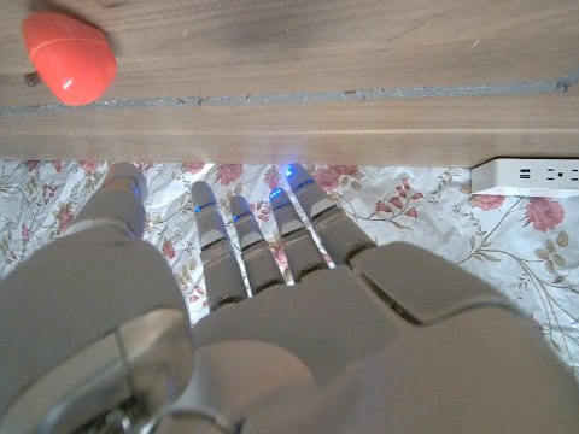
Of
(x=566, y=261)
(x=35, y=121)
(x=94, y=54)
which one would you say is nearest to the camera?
(x=94, y=54)

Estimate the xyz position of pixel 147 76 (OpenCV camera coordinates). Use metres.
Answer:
(-0.148, -0.134, 0.270)

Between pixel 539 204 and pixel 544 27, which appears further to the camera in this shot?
pixel 539 204

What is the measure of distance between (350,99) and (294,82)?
6.6cm

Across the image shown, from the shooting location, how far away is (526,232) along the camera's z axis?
1.664 ft

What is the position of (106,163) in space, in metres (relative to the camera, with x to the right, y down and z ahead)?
(-0.453, -0.122, 0.629)

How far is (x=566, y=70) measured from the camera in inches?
9.82

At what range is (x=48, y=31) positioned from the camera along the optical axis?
176mm

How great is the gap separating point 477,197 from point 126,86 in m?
0.573

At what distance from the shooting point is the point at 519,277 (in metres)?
0.500

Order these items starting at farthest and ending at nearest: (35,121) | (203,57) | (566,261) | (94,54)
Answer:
1. (566,261)
2. (35,121)
3. (203,57)
4. (94,54)

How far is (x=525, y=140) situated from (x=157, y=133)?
1.720 feet

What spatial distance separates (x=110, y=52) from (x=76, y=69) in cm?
3.5

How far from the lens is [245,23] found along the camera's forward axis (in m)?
0.202

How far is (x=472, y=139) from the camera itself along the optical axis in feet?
1.294

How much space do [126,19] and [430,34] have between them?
0.745ft

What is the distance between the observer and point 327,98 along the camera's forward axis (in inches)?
11.85

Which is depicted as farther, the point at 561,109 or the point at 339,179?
the point at 339,179

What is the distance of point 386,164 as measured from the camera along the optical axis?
52.2cm

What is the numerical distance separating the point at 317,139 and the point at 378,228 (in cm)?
19.4

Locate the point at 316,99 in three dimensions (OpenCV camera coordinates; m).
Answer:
(0.028, -0.119, 0.304)

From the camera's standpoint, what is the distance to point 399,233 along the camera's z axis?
0.505 meters

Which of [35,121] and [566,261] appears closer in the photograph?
[35,121]
